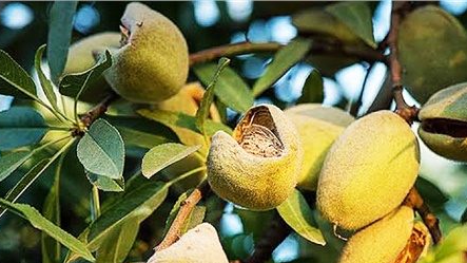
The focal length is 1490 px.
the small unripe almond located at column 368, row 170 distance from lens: 18.5in
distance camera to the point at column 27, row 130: 20.8in
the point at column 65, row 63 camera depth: 21.7in
